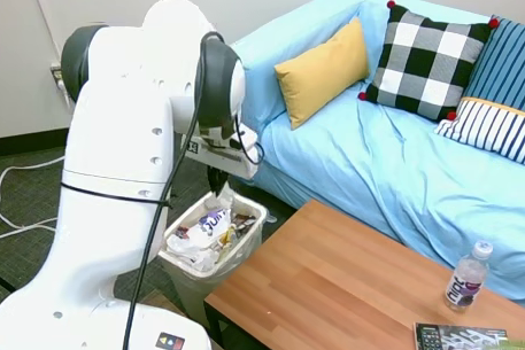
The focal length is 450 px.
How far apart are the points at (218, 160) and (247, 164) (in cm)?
8.3
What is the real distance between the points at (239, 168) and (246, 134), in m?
0.082
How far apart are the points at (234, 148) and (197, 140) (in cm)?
11.6
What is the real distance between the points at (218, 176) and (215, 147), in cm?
9.4
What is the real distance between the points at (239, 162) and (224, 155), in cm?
4.2
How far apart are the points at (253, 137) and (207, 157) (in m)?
0.132
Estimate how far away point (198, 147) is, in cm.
110.2
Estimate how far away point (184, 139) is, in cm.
110.6
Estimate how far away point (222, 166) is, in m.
1.101
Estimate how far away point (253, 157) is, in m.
1.065
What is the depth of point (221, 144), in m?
1.036
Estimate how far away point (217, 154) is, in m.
1.088
